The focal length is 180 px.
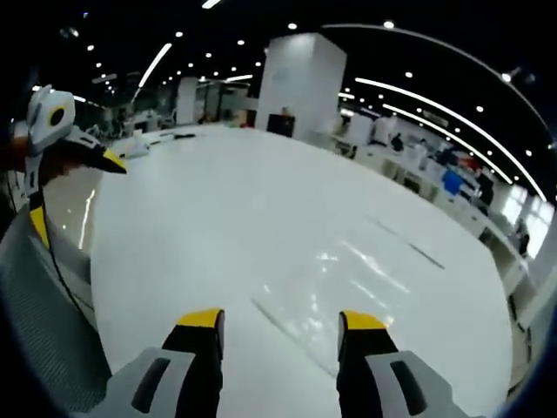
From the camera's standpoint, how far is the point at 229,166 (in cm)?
57.8

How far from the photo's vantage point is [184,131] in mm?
1098

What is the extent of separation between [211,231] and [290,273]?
15.2cm

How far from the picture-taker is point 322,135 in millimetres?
2580

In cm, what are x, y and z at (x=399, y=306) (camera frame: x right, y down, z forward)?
(19.0, 13.4, 22.3)

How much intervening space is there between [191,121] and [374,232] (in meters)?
5.78

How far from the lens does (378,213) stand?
1.568 ft

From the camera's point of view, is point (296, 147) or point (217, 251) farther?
point (296, 147)

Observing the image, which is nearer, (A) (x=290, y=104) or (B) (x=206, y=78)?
(A) (x=290, y=104)

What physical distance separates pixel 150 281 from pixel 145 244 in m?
0.08

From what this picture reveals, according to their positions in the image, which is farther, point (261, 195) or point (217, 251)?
point (261, 195)

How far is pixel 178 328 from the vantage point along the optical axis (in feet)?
0.23

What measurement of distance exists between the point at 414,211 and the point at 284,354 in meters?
0.69

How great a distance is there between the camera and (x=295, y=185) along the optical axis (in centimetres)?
52.5

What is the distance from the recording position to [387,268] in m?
0.29

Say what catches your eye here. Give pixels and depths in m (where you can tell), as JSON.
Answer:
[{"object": "bag", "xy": [348, 280], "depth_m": 0.260}, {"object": "white pillar", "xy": [296, 78], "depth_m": 2.038}, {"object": "chair", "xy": [43, 322]}]

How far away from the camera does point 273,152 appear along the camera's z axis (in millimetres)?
819

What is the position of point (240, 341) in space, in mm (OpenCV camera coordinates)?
(-42, 128, 164)
